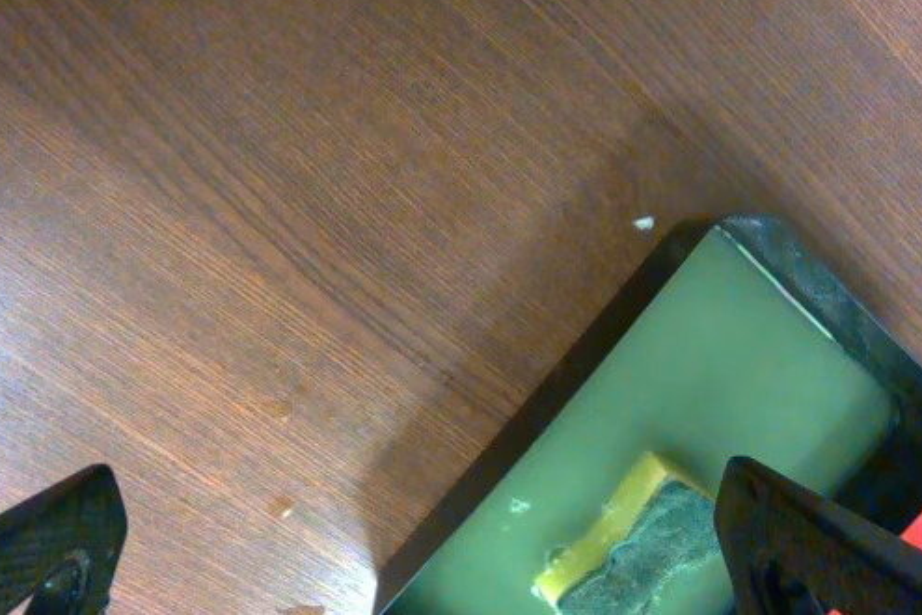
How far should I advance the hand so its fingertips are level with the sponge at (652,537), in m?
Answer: 0.138 meters
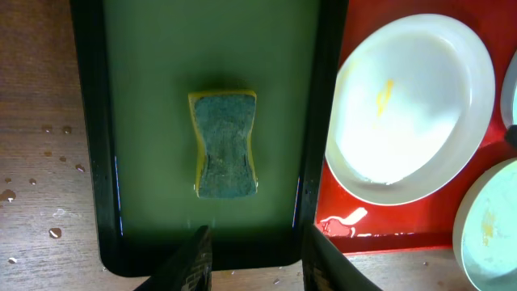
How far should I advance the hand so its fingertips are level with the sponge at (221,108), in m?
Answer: 0.132 meters
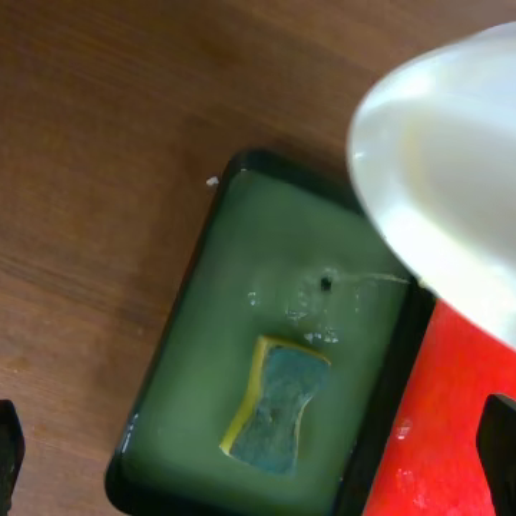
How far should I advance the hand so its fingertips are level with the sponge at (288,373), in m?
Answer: 0.202 meters
